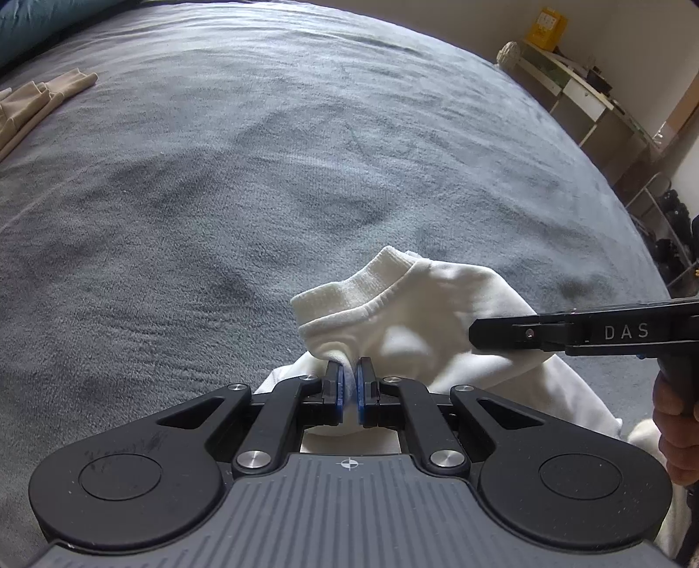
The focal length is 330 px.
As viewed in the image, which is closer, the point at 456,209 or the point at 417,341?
the point at 417,341

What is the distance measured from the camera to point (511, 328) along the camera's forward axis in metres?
0.154

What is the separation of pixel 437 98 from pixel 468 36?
4.561 feet

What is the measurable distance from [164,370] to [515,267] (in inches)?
11.80

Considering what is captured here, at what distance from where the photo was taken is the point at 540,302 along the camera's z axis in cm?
27.6

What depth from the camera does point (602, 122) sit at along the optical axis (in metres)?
0.957

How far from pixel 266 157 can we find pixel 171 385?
0.680 ft

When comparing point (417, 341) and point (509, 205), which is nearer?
point (417, 341)

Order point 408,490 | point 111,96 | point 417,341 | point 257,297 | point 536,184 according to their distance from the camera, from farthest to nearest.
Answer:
point 536,184
point 111,96
point 257,297
point 417,341
point 408,490

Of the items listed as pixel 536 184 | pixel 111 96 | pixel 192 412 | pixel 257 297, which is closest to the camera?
pixel 192 412

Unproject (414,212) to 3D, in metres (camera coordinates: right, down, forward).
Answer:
(0.056, -0.068, 0.285)

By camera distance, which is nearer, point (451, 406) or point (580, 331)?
point (451, 406)

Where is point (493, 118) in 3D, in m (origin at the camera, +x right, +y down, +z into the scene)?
(0.254, -0.307, 0.493)

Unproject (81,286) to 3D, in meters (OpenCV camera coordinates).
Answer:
(-0.181, -0.002, 0.163)

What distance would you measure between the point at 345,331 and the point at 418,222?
166 mm

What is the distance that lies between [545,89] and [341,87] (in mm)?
1470

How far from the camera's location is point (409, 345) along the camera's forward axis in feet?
0.533

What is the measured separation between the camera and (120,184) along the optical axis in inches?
8.31

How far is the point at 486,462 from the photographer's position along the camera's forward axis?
0.056 metres

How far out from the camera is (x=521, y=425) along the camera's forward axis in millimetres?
74

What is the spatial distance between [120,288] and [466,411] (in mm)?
204

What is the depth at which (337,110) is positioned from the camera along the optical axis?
0.343 meters

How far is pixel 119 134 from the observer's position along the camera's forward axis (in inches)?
9.36
